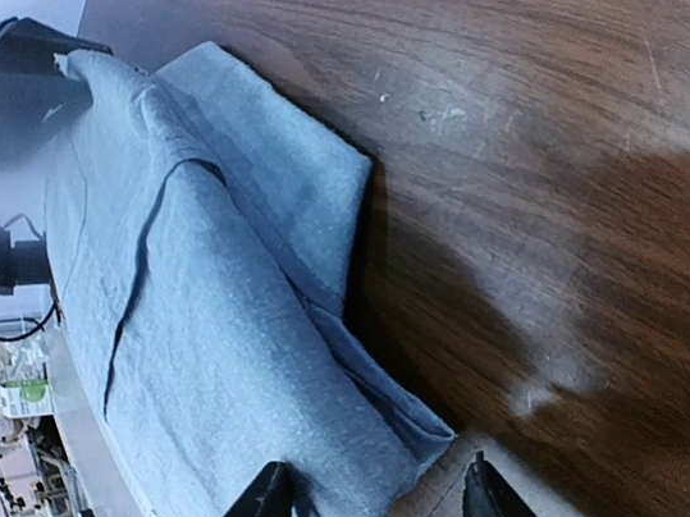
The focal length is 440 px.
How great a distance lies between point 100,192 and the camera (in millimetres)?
180

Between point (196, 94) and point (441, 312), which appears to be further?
point (196, 94)

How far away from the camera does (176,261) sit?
0.13 m

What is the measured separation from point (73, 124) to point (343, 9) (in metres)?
0.17

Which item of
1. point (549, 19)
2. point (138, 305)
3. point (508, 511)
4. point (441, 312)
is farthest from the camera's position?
point (138, 305)

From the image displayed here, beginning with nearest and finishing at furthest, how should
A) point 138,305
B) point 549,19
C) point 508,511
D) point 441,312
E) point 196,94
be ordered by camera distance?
point 508,511
point 549,19
point 441,312
point 138,305
point 196,94

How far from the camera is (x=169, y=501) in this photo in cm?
15.0

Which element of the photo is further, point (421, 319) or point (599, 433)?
point (421, 319)

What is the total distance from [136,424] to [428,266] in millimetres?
138

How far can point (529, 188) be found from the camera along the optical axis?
0.10m

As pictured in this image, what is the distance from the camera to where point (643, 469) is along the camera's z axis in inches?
3.01

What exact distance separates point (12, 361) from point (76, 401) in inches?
18.62

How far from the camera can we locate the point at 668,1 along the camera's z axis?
66 mm

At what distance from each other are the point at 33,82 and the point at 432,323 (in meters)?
0.23

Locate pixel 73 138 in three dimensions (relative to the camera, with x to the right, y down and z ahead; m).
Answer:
(-0.159, -0.069, 0.213)

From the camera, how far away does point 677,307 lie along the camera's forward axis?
7.3 centimetres

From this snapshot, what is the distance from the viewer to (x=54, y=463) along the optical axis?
2695 millimetres

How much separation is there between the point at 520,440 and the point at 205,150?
0.13m

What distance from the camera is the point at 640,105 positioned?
7.6cm

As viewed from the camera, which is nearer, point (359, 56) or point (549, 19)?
point (549, 19)

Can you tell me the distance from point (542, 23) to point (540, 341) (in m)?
0.08

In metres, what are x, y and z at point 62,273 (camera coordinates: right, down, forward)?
(-0.171, 0.009, 0.224)

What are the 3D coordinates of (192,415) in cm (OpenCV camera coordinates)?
(-4.9, 4.9, 12.6)
